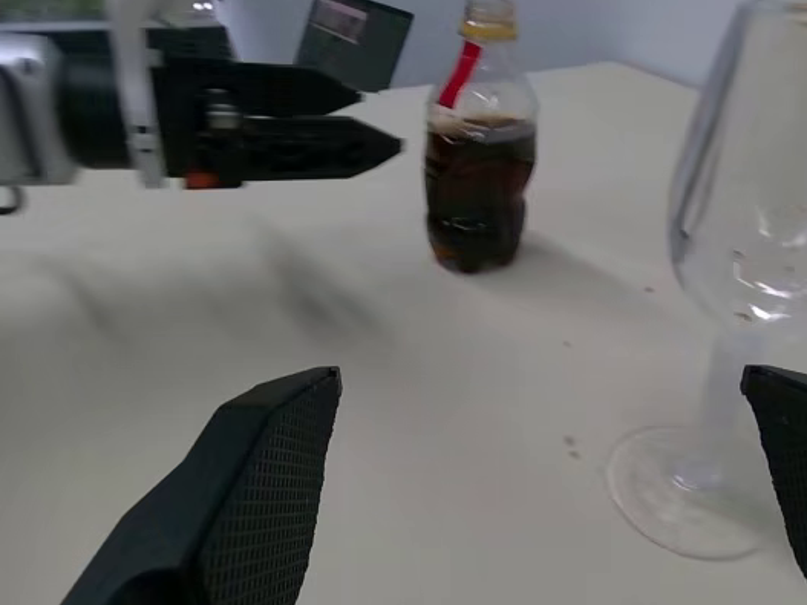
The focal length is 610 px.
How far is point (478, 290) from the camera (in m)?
0.38
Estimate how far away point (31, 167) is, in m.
0.26
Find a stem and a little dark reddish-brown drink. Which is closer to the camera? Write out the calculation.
Stem: pixel (697, 472), depth ~ 26.7 cm
Little dark reddish-brown drink: pixel (480, 160), depth ~ 33.8 cm
Compare the depths: 26.7 < 33.8
Answer: stem
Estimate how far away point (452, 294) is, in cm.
37.7
